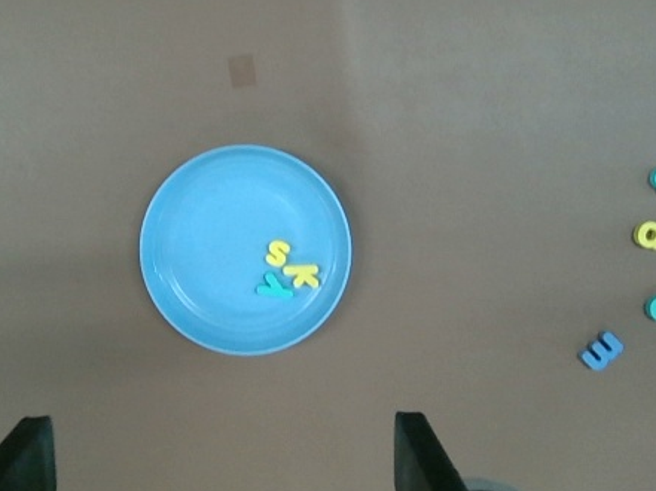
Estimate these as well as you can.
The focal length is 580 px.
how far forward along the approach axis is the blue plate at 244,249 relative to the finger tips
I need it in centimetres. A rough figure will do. 39 centimeters.
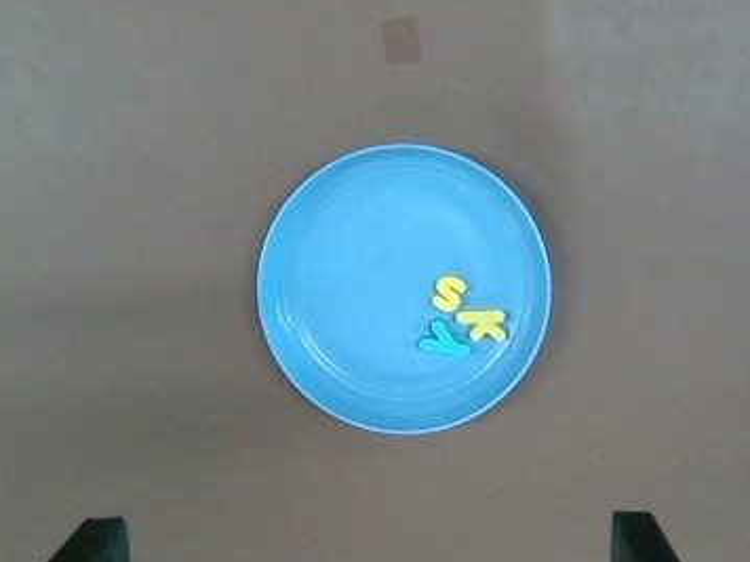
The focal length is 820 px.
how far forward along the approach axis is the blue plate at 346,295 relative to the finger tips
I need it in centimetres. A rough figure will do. 40 centimeters.
